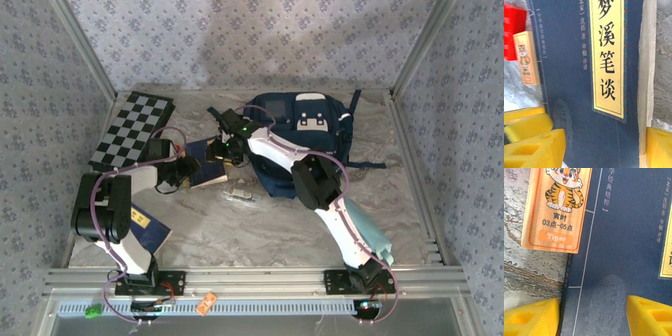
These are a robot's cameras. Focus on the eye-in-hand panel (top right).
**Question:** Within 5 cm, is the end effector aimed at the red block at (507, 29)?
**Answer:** nope

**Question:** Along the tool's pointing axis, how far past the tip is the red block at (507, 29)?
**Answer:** It's 0.103 m.

